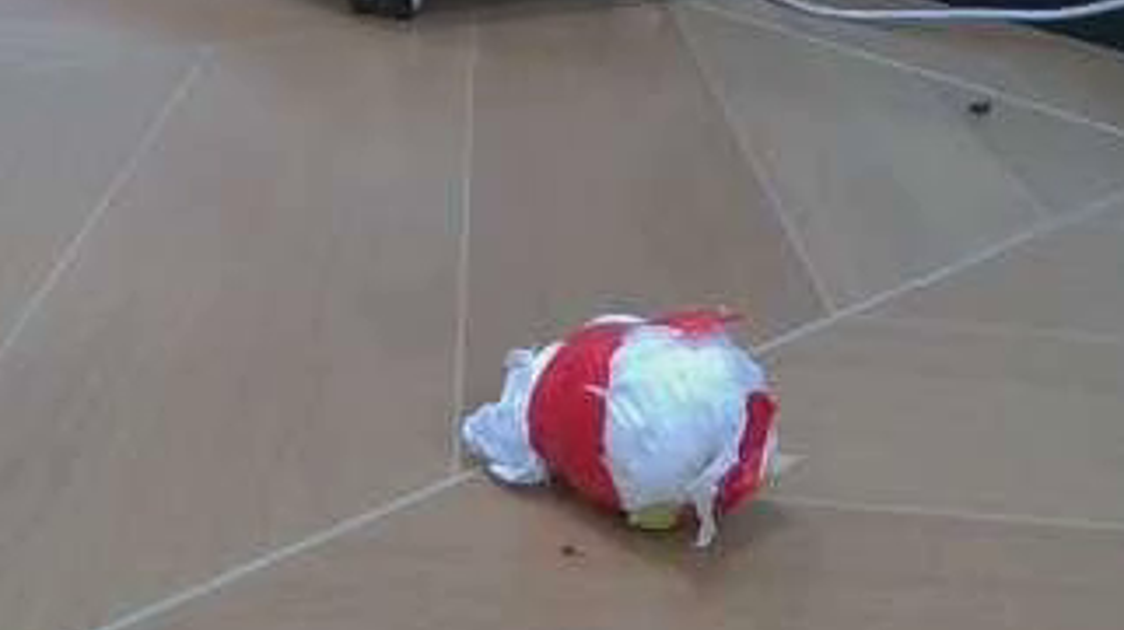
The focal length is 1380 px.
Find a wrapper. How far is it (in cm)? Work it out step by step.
Location: (628, 418)
Endpoints: (507, 364), (780, 453)
Size in pixels = sqrt((780 - 507)^2 + (453 - 364)^2) = 287 px
Real size ≈ 7.9 cm
Distance from the camera = focal length * real size / size in pixels = 1380 * 7.9 / 287 = 38.0 cm
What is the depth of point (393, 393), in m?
0.429
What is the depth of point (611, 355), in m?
0.359
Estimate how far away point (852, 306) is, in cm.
53.4
